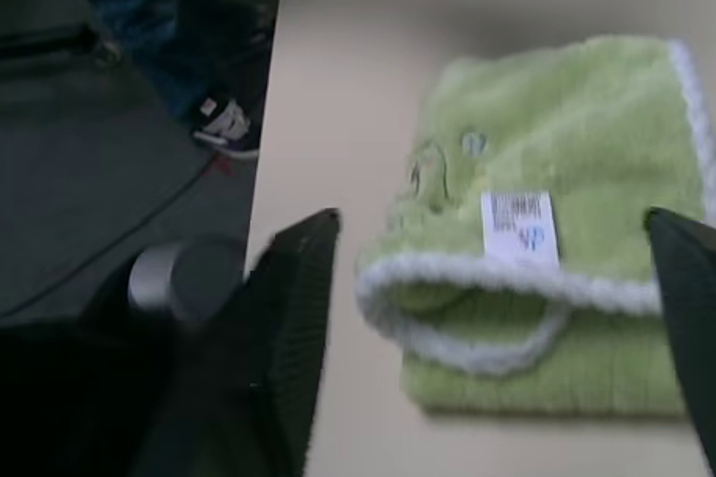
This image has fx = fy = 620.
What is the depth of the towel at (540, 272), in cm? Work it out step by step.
Real size ≈ 16.2 cm
Endpoints: (540, 50), (540, 412)
Size in the image = 412 - 50 = 362 px
Distance = focal length · real size / size in the image = 620 · 16.2 / 362 = 27.7 cm
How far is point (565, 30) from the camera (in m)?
0.318
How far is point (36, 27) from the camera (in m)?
1.987
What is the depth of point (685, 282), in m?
0.111
